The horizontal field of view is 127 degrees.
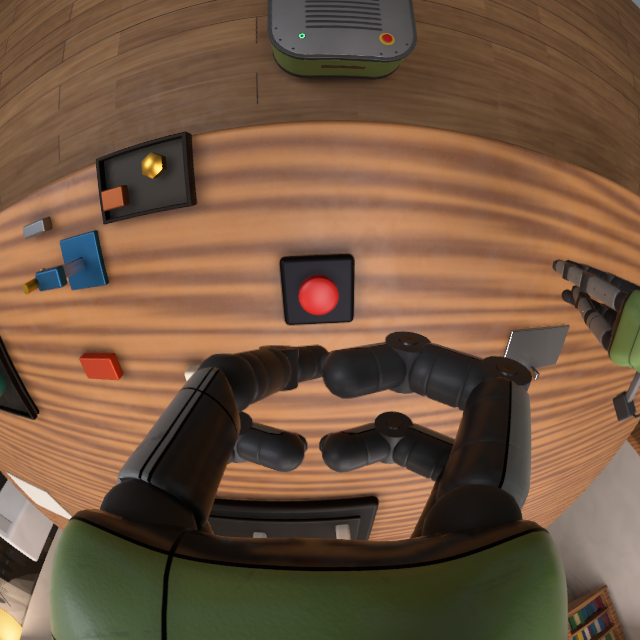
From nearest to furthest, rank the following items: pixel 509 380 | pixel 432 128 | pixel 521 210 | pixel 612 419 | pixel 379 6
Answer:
1. pixel 509 380
2. pixel 432 128
3. pixel 521 210
4. pixel 379 6
5. pixel 612 419

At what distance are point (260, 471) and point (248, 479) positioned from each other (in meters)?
0.053

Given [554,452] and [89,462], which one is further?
[554,452]

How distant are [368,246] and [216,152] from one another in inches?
9.41

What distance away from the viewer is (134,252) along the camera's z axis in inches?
14.25

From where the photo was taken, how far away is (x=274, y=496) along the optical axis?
2.135ft

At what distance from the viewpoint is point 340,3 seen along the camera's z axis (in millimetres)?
495

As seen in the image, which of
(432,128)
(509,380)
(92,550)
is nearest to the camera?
(92,550)

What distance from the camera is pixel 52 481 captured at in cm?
71.9

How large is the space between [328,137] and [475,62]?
3.783 feet

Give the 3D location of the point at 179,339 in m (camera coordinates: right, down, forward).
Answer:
(-0.228, 0.032, 0.431)

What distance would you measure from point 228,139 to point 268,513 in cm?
80.3

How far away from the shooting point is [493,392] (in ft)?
0.208

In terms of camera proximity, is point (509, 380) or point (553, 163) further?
point (553, 163)

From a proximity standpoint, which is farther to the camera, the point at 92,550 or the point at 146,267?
the point at 146,267

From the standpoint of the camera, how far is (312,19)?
52.5cm

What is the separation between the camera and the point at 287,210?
0.353m

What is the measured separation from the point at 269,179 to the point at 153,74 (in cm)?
108.6

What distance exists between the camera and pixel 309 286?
36.2 centimetres

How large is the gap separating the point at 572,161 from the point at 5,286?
2.175 meters

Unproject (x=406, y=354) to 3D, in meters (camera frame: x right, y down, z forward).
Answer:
(0.027, 0.011, 0.087)

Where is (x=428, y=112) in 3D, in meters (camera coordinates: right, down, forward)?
(0.423, -0.808, 0.869)

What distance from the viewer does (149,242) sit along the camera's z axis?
35.8 centimetres
